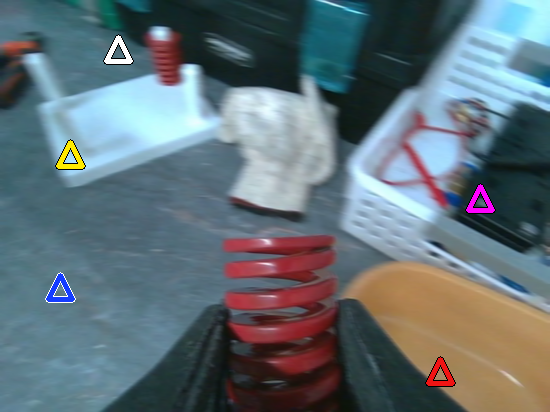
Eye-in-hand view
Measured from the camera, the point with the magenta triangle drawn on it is 11.1 inches away.
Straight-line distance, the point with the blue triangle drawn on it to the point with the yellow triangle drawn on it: 5.1 inches.
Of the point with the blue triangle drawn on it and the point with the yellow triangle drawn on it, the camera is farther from the point with the yellow triangle drawn on it.
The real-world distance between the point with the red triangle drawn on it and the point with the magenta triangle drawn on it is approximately 5.7 inches.
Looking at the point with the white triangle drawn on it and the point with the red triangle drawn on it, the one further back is the point with the white triangle drawn on it.
